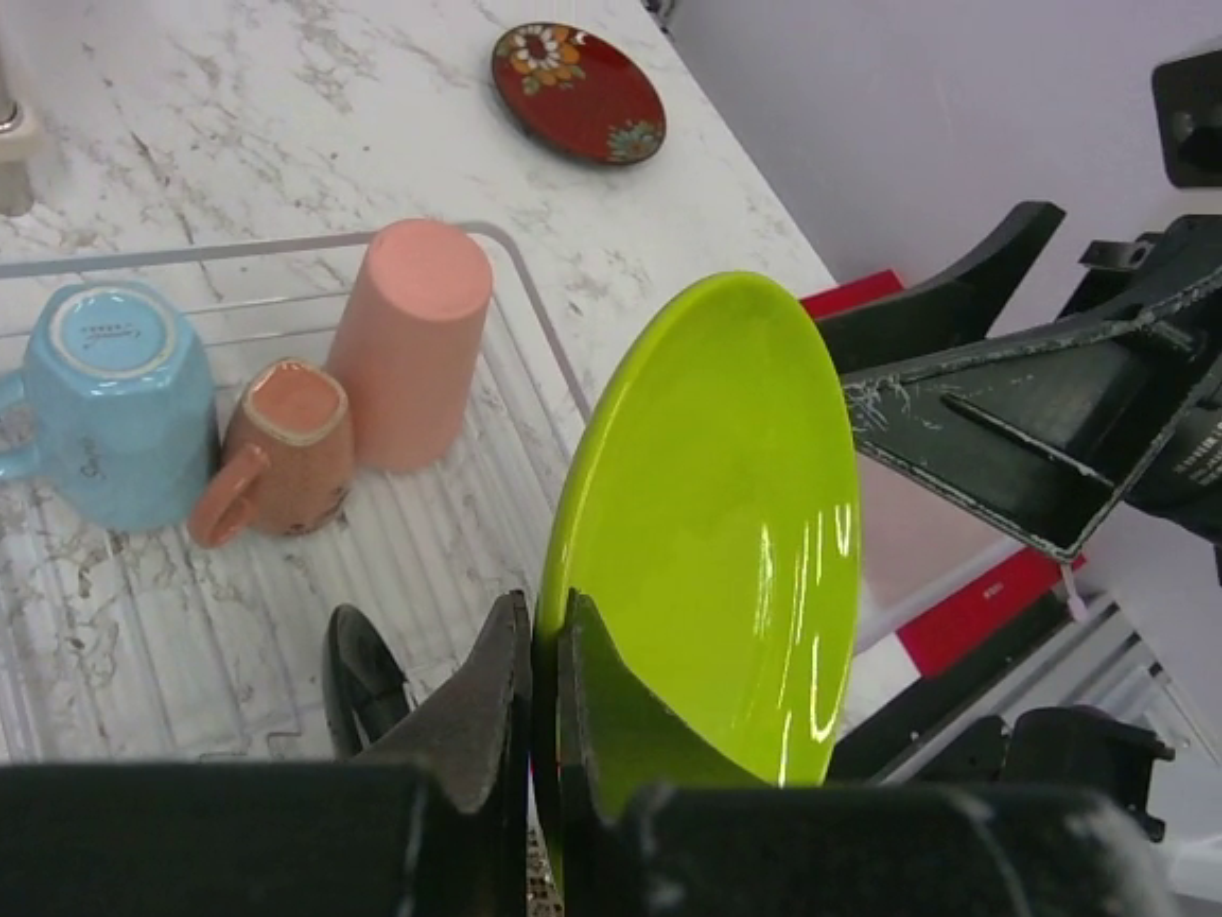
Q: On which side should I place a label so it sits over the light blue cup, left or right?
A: Left
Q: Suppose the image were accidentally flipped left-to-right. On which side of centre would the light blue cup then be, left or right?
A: Right
